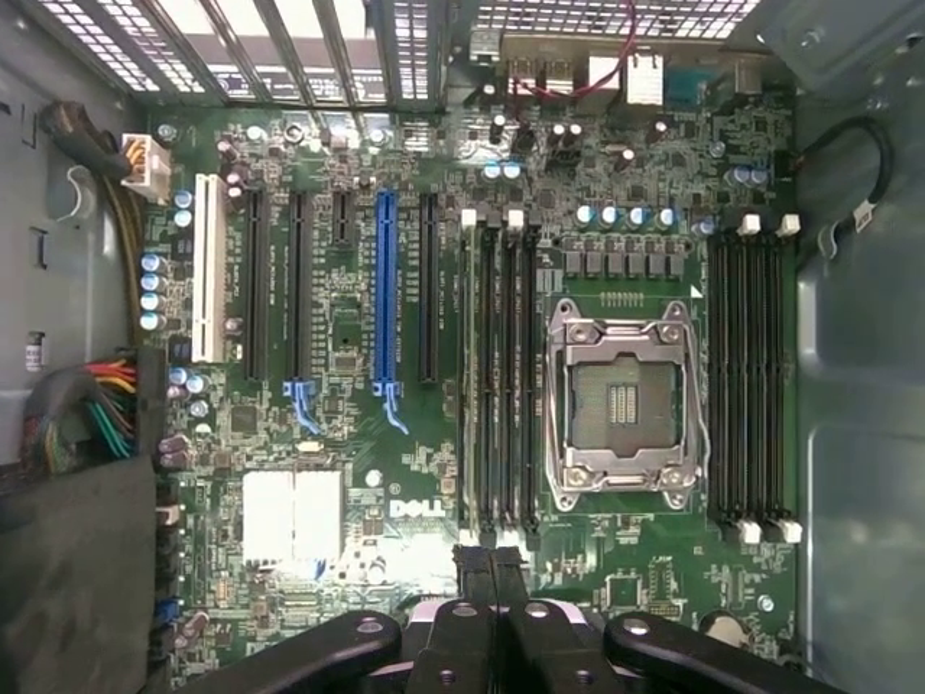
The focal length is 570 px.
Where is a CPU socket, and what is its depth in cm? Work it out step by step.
Pixel: (625, 430)
Opposite edges: (623, 320), (627, 490)
Apparent span = √((627 - 623)² + (490 - 320)²) = 170 px
Real span ≈ 8.3 cm
Distance from the camera = focal length × real span / apparent span = 570 × 8.3 / 170 = 27.8 cm
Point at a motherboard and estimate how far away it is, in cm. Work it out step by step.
Pixel: (493, 326)
Opposite edges: (170, 395), (794, 378)
Apparent span = √((794 - 170)² + (395 - 378)²) = 624 px
Real span ≈ 30.3 cm
Distance from the camera = focal length × real span / apparent span = 570 × 30.3 / 624 = 27.7 cm
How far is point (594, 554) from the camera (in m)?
0.279
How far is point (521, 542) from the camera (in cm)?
27.2
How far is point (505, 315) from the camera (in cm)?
27.8
